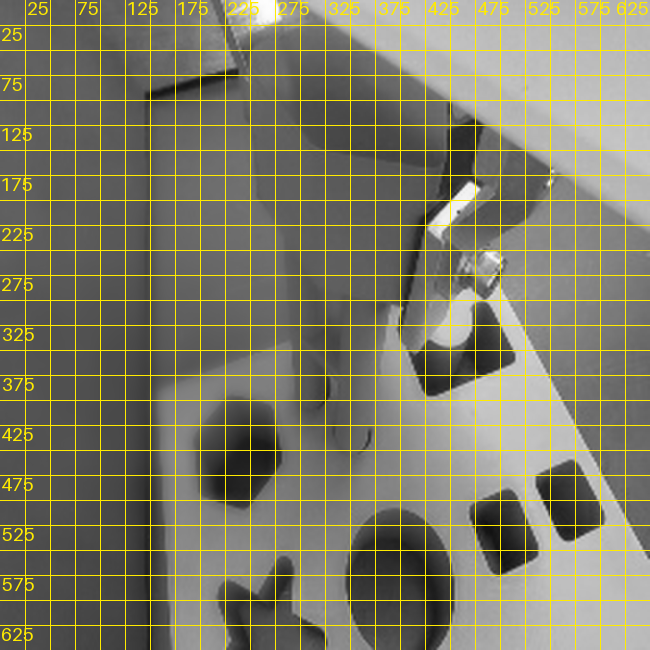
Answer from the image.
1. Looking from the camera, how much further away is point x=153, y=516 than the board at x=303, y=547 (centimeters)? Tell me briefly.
Point x=153, y=516 sits deeper in the scene than the board at x=303, y=547, by 5.9 cm.
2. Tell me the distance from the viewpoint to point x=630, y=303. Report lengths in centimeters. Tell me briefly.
The range from the camera to point x=630, y=303 is 31.5 cm.
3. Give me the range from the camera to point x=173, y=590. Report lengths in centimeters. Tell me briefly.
The camera is separated from point x=173, y=590 by 19.9 cm.
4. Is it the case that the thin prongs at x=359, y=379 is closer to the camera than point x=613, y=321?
yep
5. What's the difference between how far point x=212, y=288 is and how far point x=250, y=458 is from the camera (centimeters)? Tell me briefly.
The difference in camera distance, point x=212, y=288 minus point x=250, y=458, is 7.1 cm.
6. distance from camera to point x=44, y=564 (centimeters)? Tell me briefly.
From the lens, point x=44, y=564 is about 20.7 cm away.
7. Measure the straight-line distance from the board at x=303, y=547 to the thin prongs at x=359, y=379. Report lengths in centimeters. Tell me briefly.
The distance of the board at x=303, y=547 from the thin prongs at x=359, y=379 is about 7.6 cm.
